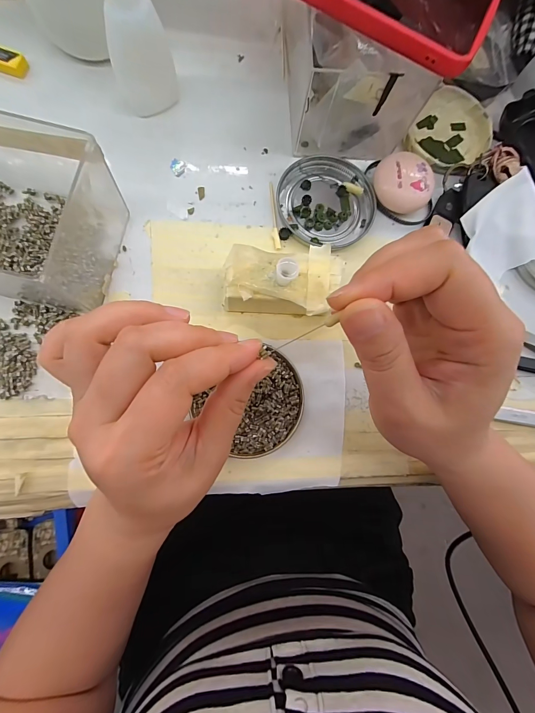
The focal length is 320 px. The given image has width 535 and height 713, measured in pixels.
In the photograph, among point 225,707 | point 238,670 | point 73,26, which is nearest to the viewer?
point 225,707

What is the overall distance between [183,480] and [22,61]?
0.342 m

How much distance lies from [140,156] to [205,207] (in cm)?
6.7

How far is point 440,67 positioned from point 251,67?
162 millimetres

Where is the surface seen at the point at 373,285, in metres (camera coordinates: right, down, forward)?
(0.039, -0.026, 0.116)

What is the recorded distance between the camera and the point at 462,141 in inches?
11.23

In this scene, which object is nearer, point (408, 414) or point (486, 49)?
point (408, 414)

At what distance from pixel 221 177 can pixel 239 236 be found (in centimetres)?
5.3

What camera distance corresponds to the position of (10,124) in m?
0.179

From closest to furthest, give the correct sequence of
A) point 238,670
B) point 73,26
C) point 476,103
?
1. point 238,670
2. point 73,26
3. point 476,103

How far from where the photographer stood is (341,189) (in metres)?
0.261

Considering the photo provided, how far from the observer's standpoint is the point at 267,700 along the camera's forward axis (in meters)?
0.178

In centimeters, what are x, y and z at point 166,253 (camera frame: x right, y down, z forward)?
(-7.7, -7.9, 24.2)

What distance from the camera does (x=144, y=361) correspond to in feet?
0.416

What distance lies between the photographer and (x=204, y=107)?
0.866 ft

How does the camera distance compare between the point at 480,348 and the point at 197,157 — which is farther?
the point at 197,157

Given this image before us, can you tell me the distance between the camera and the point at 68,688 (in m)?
0.211

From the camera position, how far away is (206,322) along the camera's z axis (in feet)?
0.775

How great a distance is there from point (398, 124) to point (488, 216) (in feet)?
0.338

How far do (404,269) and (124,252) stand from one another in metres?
0.207

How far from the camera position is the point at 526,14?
0.965 feet

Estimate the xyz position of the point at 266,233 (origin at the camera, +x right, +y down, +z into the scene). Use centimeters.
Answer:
(-0.1, -9.8, 25.2)
